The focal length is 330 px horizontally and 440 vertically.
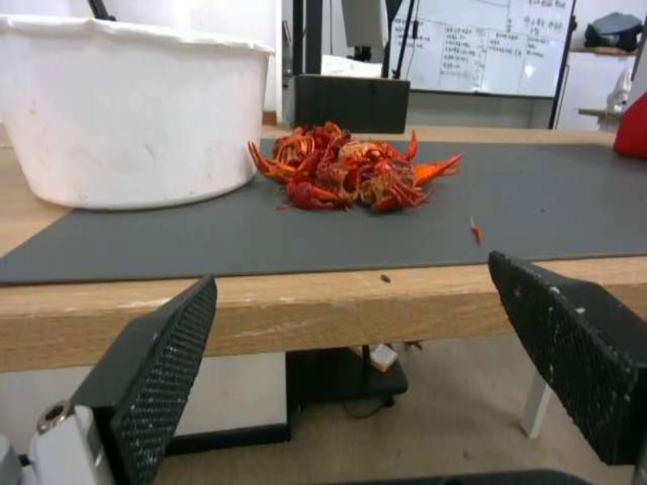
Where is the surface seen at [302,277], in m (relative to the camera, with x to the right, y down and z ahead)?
(-0.011, 0.012, 0.176)

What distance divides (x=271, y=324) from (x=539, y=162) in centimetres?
47.0

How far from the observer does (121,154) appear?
8.68 inches

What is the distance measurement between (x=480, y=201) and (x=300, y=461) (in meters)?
0.912

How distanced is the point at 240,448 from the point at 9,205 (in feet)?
3.062

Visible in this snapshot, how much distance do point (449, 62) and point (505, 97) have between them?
62.4 centimetres

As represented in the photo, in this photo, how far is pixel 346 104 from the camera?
627 mm

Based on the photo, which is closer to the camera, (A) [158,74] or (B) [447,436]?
(A) [158,74]

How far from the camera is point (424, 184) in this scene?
0.306 m

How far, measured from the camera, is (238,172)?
0.912 ft

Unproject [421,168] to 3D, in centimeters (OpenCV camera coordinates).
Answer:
(9.4, -5.7, 31.1)

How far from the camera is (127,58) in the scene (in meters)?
0.198

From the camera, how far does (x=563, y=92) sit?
9.242ft

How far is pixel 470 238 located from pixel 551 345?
146 millimetres

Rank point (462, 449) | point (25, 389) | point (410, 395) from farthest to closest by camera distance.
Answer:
point (410, 395) → point (462, 449) → point (25, 389)

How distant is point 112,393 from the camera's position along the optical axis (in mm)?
68

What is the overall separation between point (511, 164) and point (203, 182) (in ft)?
1.294

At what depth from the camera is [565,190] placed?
34.0 centimetres

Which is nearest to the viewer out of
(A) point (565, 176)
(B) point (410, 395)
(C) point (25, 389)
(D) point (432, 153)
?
(A) point (565, 176)

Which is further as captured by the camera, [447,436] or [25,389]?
[447,436]

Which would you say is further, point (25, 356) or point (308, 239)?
point (308, 239)

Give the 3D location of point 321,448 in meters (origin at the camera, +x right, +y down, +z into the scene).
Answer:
(-0.006, 0.483, 1.044)

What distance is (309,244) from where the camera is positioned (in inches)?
8.19
